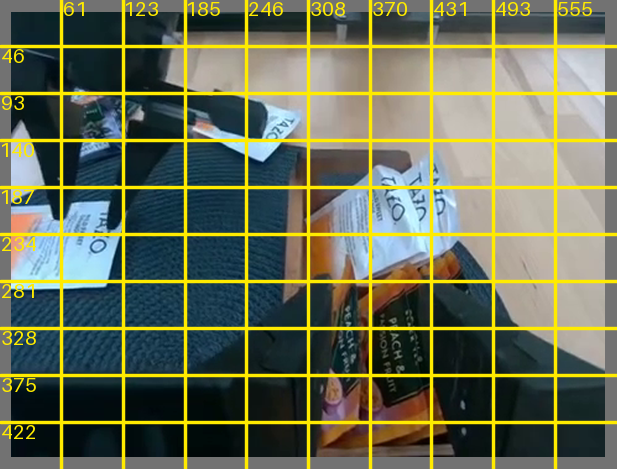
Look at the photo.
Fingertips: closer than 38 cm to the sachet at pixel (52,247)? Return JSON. {"answer": true}
